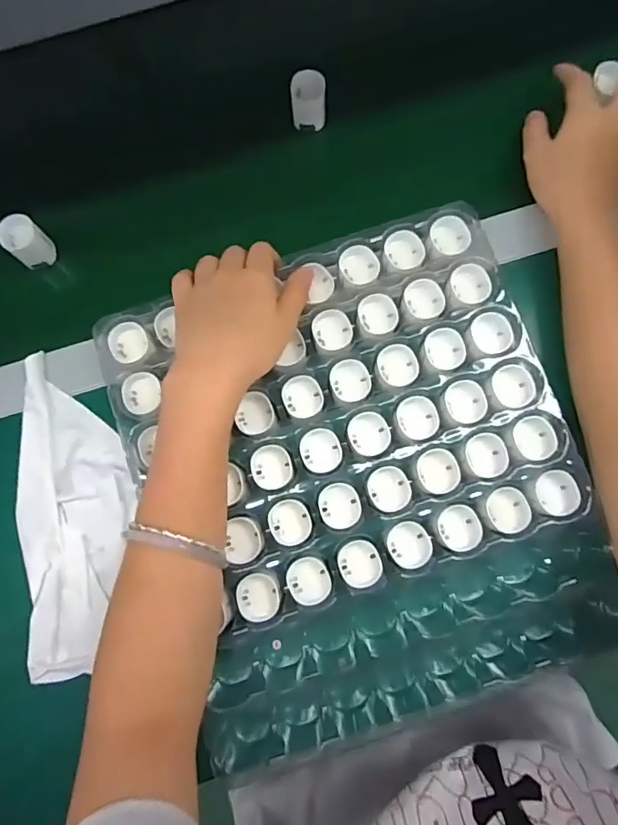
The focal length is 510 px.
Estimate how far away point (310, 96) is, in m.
0.422
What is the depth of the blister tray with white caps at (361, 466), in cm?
36.7
